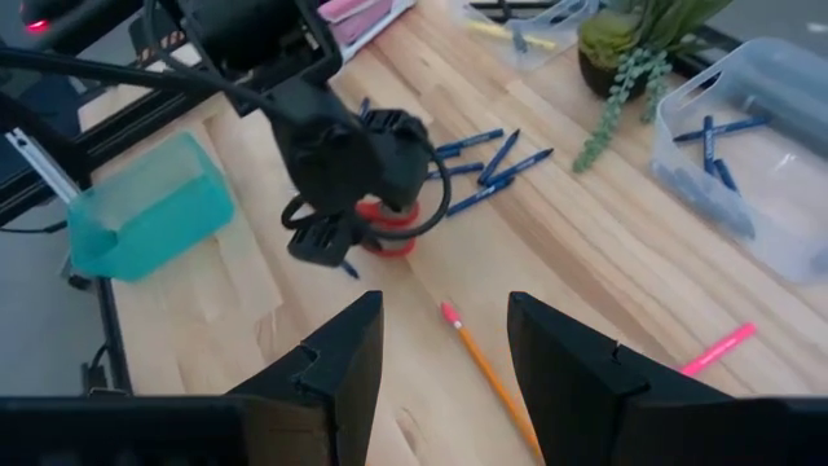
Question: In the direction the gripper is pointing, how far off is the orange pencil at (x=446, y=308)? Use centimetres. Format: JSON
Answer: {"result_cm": 26.7}

